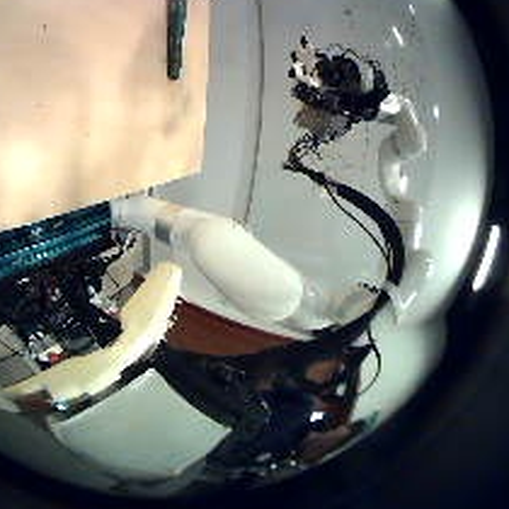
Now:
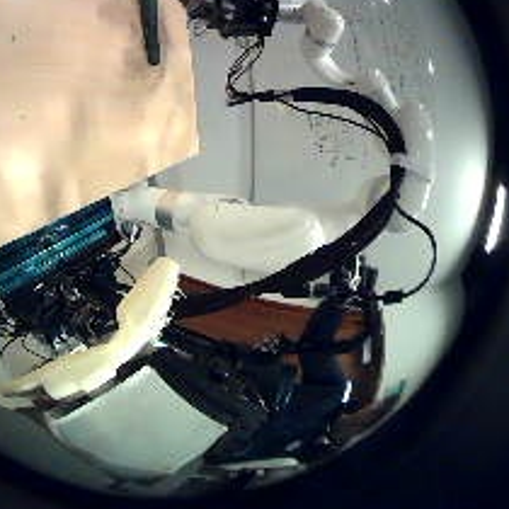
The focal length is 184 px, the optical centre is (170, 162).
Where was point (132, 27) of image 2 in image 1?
[156, 40]
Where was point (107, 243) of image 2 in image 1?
[99, 247]
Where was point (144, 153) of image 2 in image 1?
[149, 165]
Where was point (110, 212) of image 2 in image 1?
[107, 216]
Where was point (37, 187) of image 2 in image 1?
[40, 181]
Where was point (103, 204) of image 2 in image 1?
[101, 208]
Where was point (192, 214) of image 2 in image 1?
[191, 230]
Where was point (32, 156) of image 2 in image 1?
[40, 150]
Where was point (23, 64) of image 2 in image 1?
[46, 57]
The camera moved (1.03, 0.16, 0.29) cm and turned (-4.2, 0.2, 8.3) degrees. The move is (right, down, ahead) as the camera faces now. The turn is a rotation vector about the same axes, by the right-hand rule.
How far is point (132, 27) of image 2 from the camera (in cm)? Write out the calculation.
Same point in image 1: (156, 40)
Lens distortion: too large to triangulate
Depth ≈ 38.5 cm
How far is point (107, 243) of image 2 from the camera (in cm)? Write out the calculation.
Same point in image 1: (99, 247)
Lens distortion: too large to triangulate
Depth ≈ 43.6 cm
